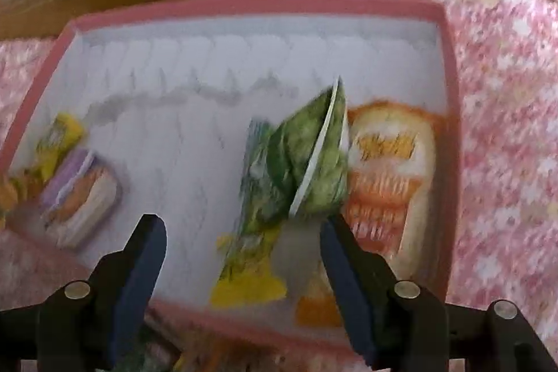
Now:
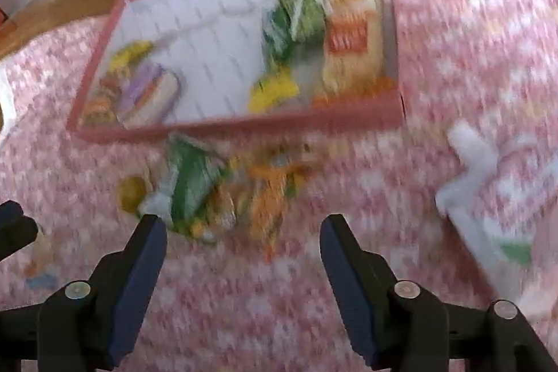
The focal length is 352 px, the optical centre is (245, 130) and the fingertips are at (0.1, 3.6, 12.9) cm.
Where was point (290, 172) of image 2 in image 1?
out of view
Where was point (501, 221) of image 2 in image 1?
out of view
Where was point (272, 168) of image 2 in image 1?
out of view
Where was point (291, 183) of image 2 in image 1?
out of view
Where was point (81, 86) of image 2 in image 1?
[12, 131]
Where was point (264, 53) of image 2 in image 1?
[243, 196]
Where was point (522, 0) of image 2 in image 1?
out of view
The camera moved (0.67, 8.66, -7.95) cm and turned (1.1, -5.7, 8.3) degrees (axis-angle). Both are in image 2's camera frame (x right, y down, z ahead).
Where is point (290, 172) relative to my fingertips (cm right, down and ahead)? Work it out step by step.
Same point in image 1: out of view, so can't triangulate
Depth by eye ≈ 18.5 cm
Right of the camera = (x − centre x) × depth / focal length = (290 − 245) × 18.5 / 352 = 2.4 cm
Down from the camera = (y − centre y) × depth / focal length = (172 − 130) × 18.5 / 352 = 2.2 cm
From the fingertips = (right, down, depth) − fingertips = (2.4, 2.2, 18.5) − (0.1, 3.6, 12.9) = (2.3, -1.4, 5.6) cm
Would the fingertips close on that exact spot? no
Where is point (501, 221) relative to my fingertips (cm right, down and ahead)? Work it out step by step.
Same point in image 1: out of view, so can't triangulate
Depth by eye ≈ 11.1 cm
Right of the camera ≈ 10.4 cm
Down from the camera ≈ 3.7 cm
From the fingertips = (right, down, depth) − fingertips = (10.4, 3.7, 11.1) − (0.1, 3.6, 12.9) = (10.3, 0.1, -1.8) cm
Would the fingertips close on that exact spot? no
